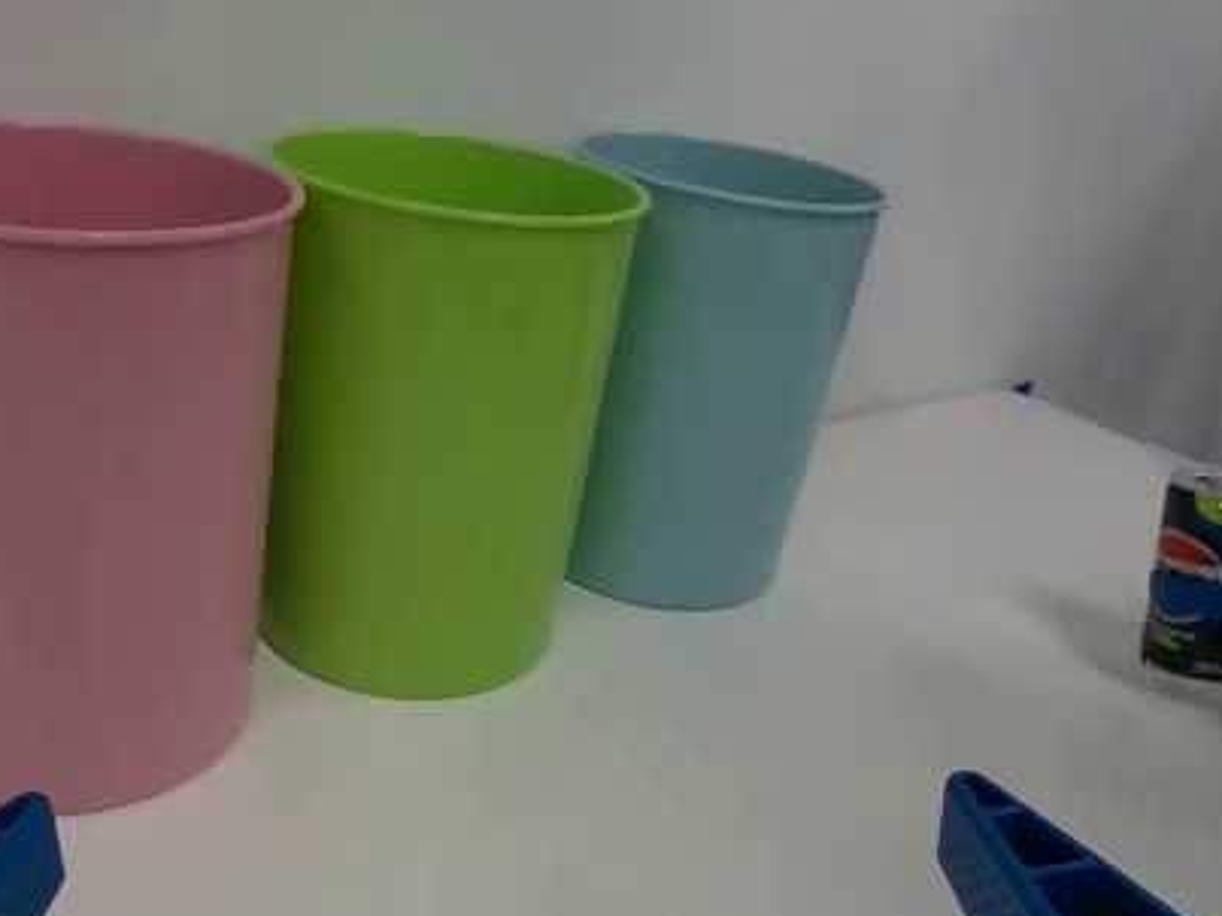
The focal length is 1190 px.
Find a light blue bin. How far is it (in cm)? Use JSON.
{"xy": [741, 298], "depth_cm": 56.0}
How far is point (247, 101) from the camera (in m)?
0.543
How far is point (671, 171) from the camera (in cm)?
67.2
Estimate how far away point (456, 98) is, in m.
0.607
